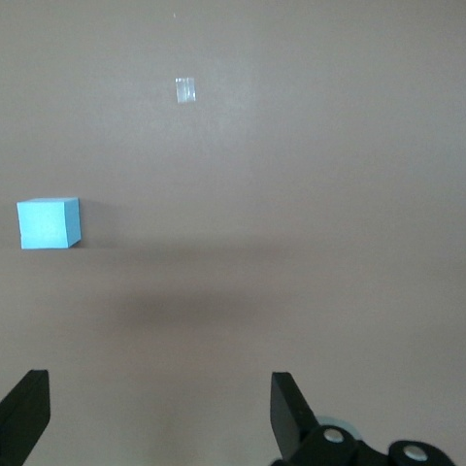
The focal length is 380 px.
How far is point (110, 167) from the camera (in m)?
0.51
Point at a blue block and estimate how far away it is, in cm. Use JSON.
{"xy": [49, 223], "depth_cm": 48.1}
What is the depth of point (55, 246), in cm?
48.7
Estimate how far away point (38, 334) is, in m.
0.57
